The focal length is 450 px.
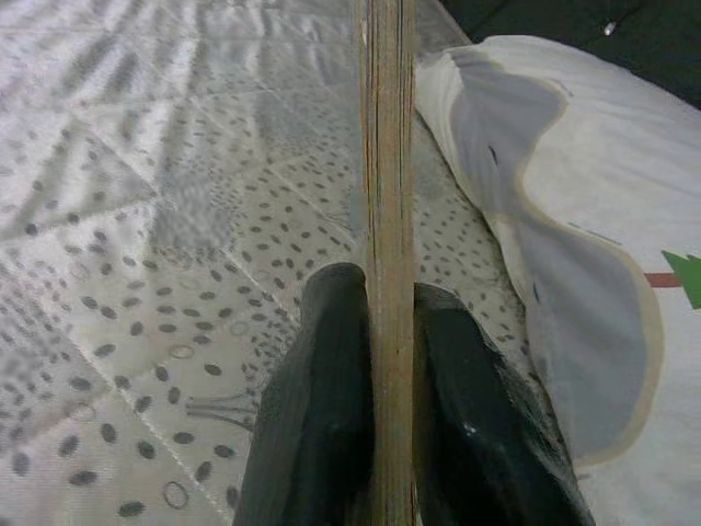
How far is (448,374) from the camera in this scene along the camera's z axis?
0.207ft

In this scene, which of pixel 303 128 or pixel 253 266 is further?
pixel 303 128

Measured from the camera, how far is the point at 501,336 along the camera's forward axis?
362 mm

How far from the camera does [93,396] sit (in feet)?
0.65

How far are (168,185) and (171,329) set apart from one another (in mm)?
119

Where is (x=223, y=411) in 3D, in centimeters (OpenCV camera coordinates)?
(-6.3, 7.3, 21.9)

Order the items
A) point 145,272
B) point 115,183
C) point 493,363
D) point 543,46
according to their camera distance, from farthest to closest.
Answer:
1. point 543,46
2. point 115,183
3. point 145,272
4. point 493,363

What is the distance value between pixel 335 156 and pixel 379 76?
0.36 metres

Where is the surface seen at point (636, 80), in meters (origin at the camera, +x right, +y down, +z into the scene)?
(0.291, -0.187, 0.456)

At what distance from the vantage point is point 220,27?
0.53m

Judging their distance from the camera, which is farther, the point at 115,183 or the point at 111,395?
the point at 115,183

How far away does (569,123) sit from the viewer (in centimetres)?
38.4

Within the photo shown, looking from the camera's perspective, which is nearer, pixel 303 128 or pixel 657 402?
pixel 657 402

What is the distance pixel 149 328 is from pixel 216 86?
0.28 meters

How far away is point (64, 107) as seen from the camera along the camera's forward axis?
1.042 ft

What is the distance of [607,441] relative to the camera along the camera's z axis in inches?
10.42

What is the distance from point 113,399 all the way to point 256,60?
1.381 ft

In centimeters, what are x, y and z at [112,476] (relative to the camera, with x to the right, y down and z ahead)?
(-9.9, 8.8, 18.2)

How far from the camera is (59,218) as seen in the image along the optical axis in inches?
9.97

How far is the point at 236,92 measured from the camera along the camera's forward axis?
1.433 ft

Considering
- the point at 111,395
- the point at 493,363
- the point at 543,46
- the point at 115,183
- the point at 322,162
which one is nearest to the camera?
the point at 493,363

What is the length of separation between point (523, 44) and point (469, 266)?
1.037 feet
